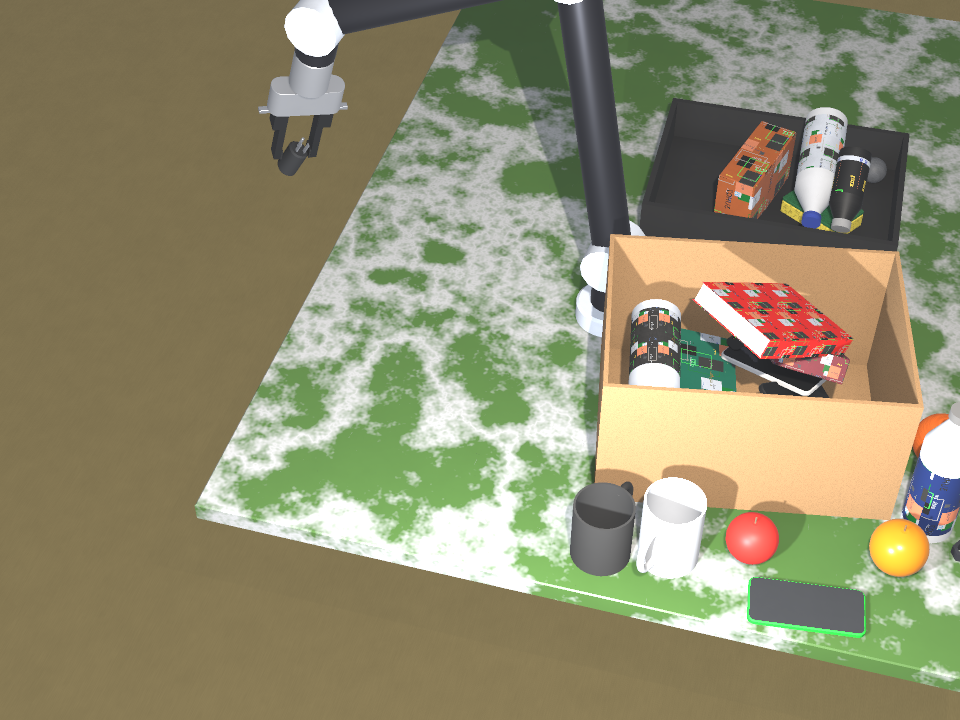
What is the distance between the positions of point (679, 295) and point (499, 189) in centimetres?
48.3

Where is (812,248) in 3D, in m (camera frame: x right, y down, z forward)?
(0.462, -0.155, 2.118)

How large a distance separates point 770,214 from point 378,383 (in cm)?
73.9

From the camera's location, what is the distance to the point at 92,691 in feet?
8.438

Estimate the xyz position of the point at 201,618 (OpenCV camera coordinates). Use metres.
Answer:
(-0.490, 0.454, 2.679)

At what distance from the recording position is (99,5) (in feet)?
13.449

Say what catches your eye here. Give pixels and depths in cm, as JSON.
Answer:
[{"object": "box", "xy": [756, 172], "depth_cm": 243.6}, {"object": "phone", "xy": [806, 607], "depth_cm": 194.3}]

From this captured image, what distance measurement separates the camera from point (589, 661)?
2.618 m

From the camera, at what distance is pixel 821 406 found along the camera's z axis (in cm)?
191.6

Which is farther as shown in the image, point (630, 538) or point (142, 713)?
point (142, 713)

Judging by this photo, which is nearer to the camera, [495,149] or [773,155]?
[773,155]

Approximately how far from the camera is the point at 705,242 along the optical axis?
2126 mm

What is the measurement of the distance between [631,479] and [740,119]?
0.837 m

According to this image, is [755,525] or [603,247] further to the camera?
[603,247]

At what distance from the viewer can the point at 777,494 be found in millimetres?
2040

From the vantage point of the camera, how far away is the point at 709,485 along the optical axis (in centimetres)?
204.0

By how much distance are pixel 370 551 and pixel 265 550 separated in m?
0.797

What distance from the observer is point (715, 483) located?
2.036 m
